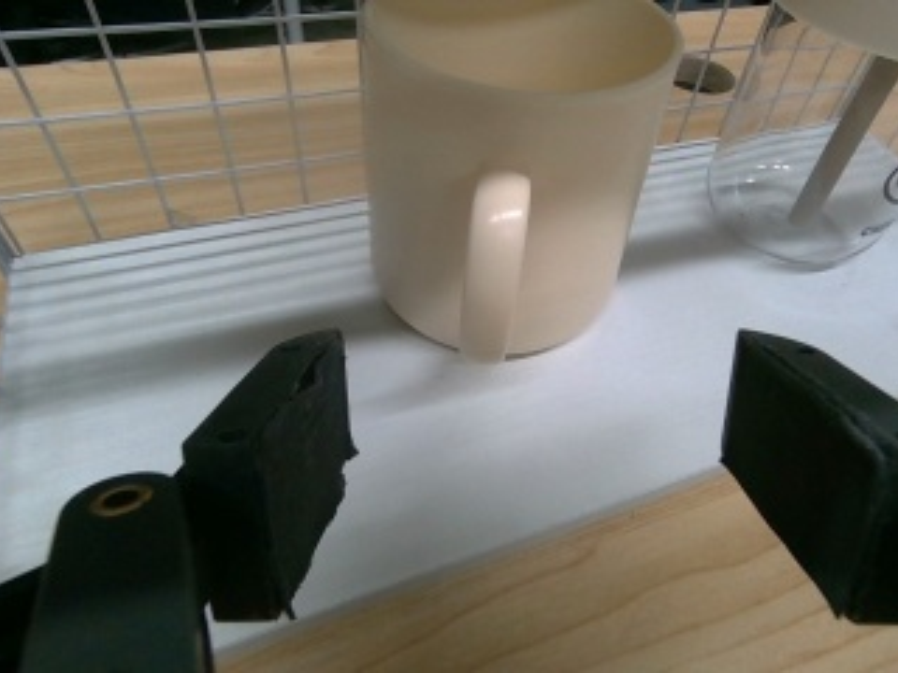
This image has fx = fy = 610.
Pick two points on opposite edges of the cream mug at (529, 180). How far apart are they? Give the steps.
Physical size ≈ 7.5 cm
Edges: (369, 180), (644, 180)
Size in pixels = 644 − 369 = 275 px
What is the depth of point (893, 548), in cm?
6.8
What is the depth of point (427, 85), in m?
0.134
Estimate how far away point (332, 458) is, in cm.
8.9
